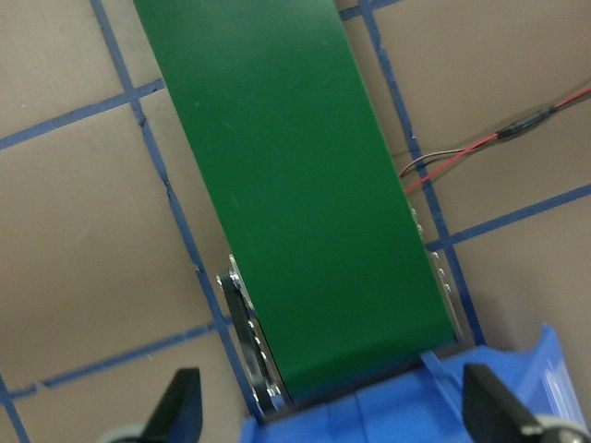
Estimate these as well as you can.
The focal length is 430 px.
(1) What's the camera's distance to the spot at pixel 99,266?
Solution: about 16.8 inches
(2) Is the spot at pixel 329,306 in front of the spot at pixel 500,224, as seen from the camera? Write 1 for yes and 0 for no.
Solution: 1
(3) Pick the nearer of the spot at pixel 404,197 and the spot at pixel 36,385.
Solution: the spot at pixel 404,197
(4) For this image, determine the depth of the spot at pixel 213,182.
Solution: about 13.7 inches
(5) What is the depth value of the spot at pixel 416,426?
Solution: about 13.0 inches
